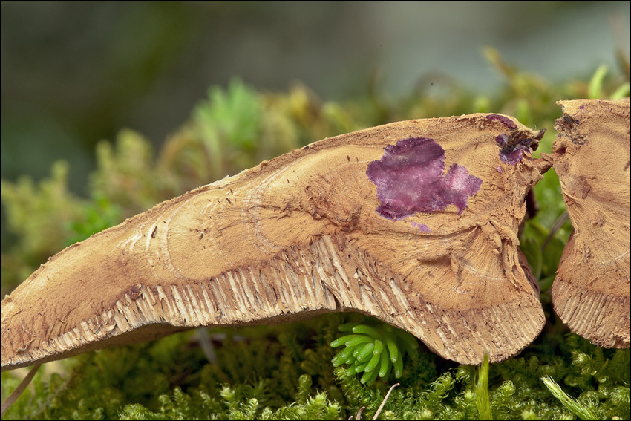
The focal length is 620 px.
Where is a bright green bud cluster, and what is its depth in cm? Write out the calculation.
Pixel: (374, 350)
Endpoints: (331, 345), (418, 351)
Apparent span = √((418 − 331)² + (351 − 345)²) = 87 px
Physical span ≈ 1.0 cm
Depth = focal length × physical span ÷ apparent span = 620 × 1.0 ÷ 87 = 7.1 cm
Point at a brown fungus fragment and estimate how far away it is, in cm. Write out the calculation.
Pixel: (594, 219)
Endpoints: (592, 101), (598, 344)
Apparent span = √((598 − 592)² + (344 − 101)²) = 243 px
Physical span ≈ 2.6 cm
Depth = focal length × physical span ÷ apparent span = 620 × 2.6 ÷ 243 = 6.6 cm
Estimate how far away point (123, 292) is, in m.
0.073
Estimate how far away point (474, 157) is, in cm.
7.1
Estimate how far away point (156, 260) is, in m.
0.072
